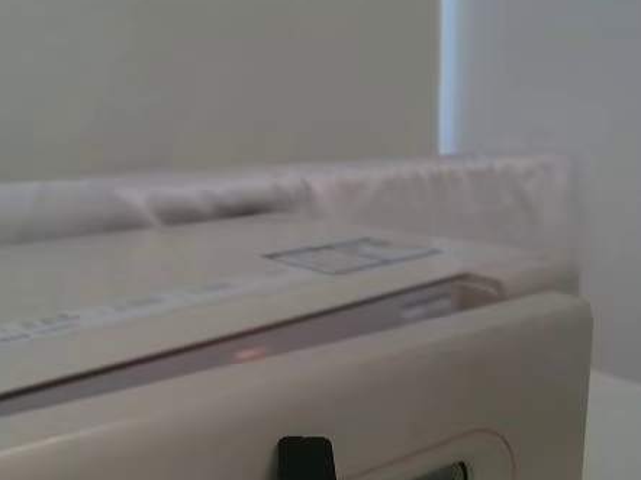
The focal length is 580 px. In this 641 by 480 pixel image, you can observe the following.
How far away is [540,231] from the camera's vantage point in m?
0.906

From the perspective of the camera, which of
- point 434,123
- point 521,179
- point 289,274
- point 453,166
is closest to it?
point 289,274

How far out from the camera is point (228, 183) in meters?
0.543

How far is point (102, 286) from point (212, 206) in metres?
0.252

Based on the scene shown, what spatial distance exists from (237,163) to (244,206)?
16.1 cm

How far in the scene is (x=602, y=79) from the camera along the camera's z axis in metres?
0.865

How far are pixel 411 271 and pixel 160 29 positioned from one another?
442 millimetres

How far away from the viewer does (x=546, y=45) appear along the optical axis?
2.988 feet

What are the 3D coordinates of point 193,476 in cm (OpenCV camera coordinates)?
(-3.6, 6.7, 15.8)

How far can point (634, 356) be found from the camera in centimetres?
89.2

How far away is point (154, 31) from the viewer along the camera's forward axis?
0.598 metres

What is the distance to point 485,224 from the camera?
82.5 centimetres

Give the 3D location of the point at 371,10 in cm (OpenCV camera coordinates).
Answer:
(7.3, -33.0, 84.0)

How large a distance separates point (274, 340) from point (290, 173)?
1.296ft

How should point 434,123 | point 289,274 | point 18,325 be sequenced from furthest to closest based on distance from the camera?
1. point 434,123
2. point 289,274
3. point 18,325

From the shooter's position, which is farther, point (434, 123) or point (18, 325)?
point (434, 123)

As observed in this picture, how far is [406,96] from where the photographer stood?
92.3cm

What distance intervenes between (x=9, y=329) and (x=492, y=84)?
912 millimetres

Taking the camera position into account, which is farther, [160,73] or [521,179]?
[521,179]

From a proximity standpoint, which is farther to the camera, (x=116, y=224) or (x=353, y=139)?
(x=353, y=139)

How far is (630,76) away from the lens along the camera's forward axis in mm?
842

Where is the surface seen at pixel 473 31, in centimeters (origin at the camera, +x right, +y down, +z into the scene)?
(25.3, -34.8, 98.4)

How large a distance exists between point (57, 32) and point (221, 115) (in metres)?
0.202
